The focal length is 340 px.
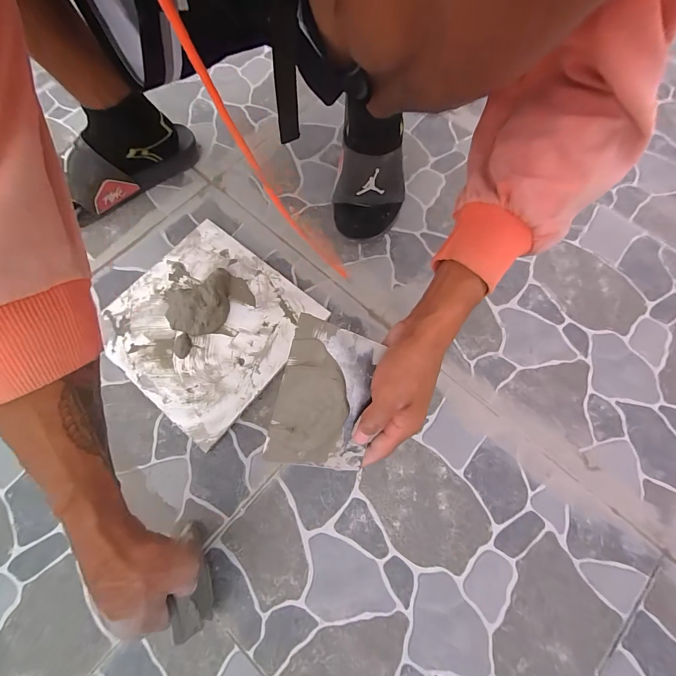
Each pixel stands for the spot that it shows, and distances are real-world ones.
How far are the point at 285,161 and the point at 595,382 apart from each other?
572 mm

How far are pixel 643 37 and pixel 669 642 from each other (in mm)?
570

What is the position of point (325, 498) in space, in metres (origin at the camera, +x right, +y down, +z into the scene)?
(-0.017, 0.199, 0.409)

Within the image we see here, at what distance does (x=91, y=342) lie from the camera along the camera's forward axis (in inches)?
8.94

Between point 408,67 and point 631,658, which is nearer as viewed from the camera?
point 408,67

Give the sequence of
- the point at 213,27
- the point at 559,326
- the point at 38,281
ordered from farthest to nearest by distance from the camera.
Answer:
1. the point at 559,326
2. the point at 213,27
3. the point at 38,281

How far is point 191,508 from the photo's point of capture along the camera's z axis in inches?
15.60

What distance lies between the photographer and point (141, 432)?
421 mm

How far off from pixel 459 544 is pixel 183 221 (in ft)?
1.970

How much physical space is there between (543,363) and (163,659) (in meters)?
0.578

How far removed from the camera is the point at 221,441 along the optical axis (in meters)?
0.424

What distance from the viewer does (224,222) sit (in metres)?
0.534

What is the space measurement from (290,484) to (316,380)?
0.602ft

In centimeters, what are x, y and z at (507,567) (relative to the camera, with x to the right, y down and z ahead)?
(19.8, 27.0, 39.5)

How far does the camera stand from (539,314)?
19.68 inches

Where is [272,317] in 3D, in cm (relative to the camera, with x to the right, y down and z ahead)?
(-9.5, -2.9, 47.8)

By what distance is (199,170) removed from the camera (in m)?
0.575

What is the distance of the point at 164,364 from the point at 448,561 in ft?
1.418

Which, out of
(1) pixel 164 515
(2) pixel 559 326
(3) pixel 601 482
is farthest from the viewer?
(2) pixel 559 326

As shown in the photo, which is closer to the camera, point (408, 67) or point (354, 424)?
point (408, 67)

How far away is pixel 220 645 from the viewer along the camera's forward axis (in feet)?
1.153

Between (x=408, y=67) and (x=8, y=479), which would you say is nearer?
(x=408, y=67)

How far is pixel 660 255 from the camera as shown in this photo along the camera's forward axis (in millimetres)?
540
